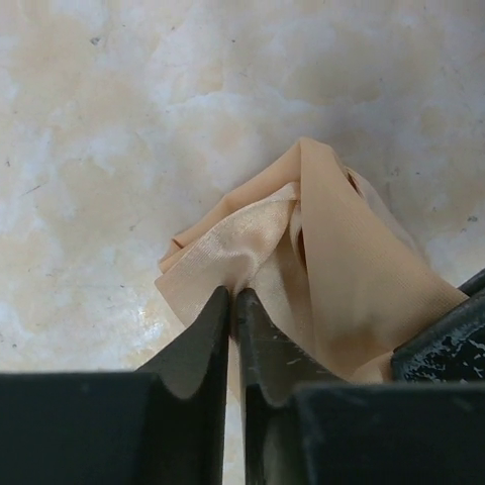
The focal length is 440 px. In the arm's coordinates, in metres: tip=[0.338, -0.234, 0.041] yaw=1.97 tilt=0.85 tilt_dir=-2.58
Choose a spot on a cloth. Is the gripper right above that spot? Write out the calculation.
Cloth: at (374, 297)
Going straight down, the gripper lands at: (245, 289)
Gap right in the image ≈ 0.040 m
Gap up in the image ≈ 0.008 m
Image right, in the arm's axes = (cos(yaw), sin(yaw)) = (cos(1.97), sin(1.97)) = (-0.389, 0.921)
Image up, in the arm's axes = (-sin(yaw), cos(yaw)) = (-0.921, -0.389)
Move = gap right × image right + gap up × image up = 0.040 × (-0.389, 0.921) + 0.008 × (-0.921, -0.389) = (-0.023, 0.034) m
New position = tip + move = (0.338, -0.234) + (-0.023, 0.034) = (0.315, -0.200) m
Distance to move = √((-0.023)² + 0.034²) = 0.041 m
Lined up (within 0.02 m)? 0.041 ≥ 0.02, so no
